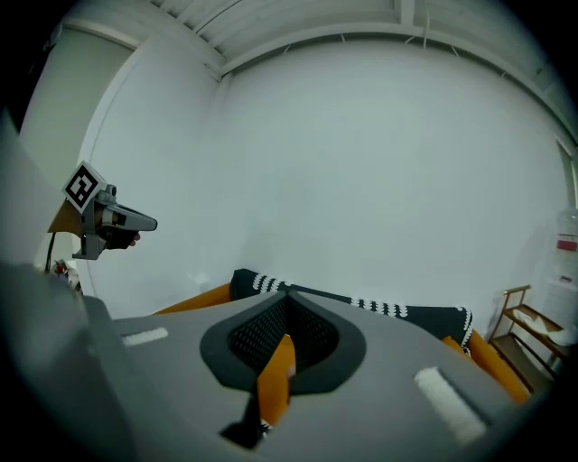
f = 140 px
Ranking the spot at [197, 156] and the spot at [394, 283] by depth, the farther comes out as the spot at [197, 156].
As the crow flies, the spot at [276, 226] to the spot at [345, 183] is 47.1 cm.
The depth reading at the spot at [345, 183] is 67.5 cm.
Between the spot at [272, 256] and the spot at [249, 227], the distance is 25.9 cm.
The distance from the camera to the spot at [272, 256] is 85.6 cm.
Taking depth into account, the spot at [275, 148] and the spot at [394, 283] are 107.4 cm apart.
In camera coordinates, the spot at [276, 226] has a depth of 84.4 cm.
